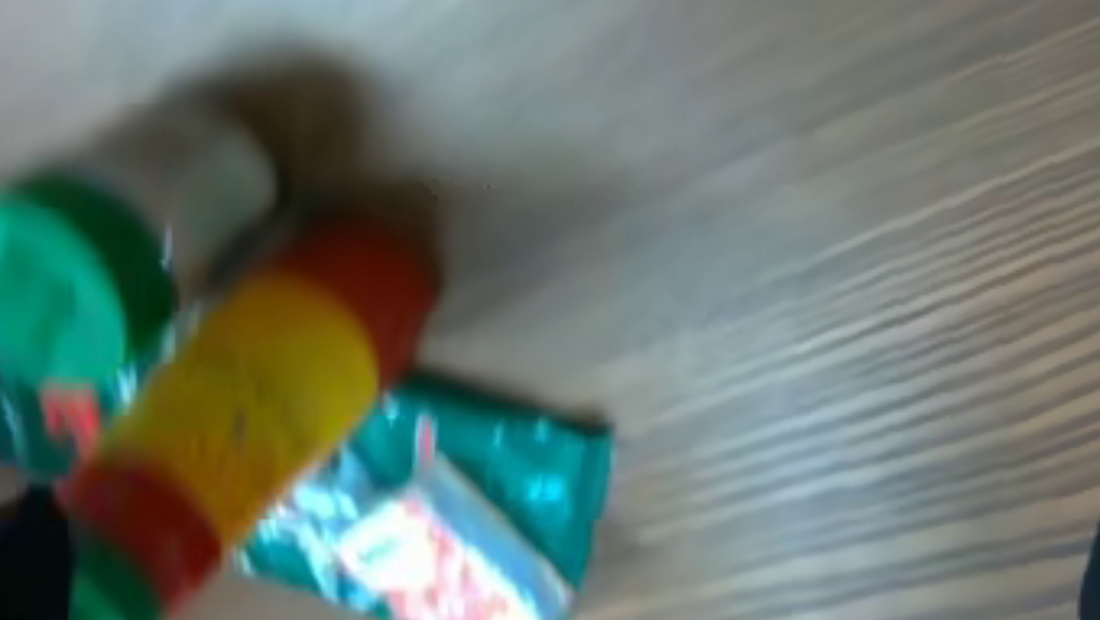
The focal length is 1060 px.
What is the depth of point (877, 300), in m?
0.31
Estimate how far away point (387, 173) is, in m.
0.35
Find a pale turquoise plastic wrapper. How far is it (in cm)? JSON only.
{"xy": [533, 456], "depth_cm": 36.9}
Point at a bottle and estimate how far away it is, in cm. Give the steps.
Location: (251, 407)
Edge pixels: (151, 380), (276, 498)
Size in pixels = sqrt((276 - 151)**2 + (498 - 380)**2) = 172 px
True size ~ 4.6 cm
Distance from the camera = focal length * true size / size in pixels = 1060 * 4.6 / 172 = 28.3 cm
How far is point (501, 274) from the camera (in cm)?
35.3
